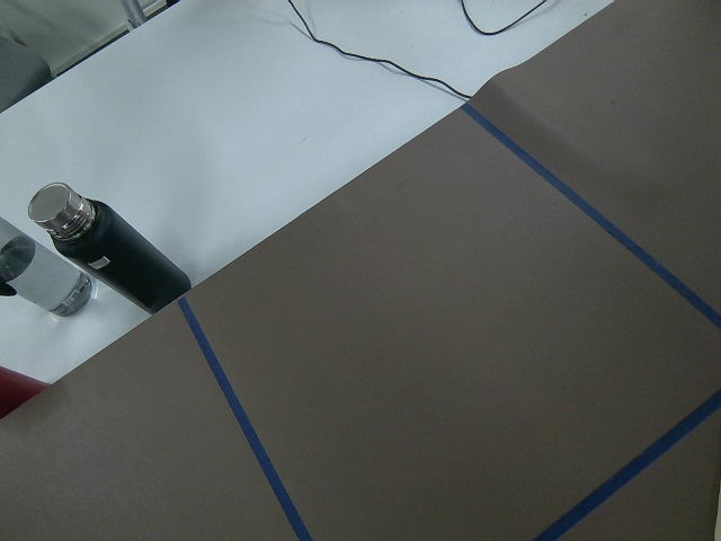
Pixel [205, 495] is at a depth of 48.5 cm.
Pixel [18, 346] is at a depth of 74.1 cm.
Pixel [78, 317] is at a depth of 74.3 cm.
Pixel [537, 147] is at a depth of 57.8 cm.
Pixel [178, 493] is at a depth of 49.1 cm.
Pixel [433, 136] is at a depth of 61.5 cm.
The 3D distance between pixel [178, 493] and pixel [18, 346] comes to 41.5 cm.
